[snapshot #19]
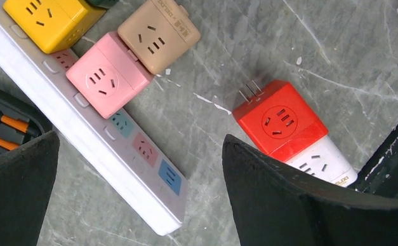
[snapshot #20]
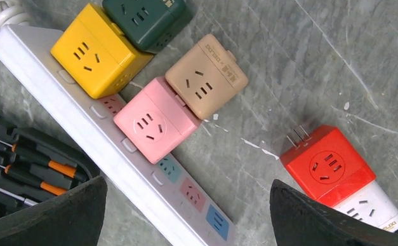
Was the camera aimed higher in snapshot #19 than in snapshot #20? no
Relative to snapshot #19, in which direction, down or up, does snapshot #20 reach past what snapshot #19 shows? up
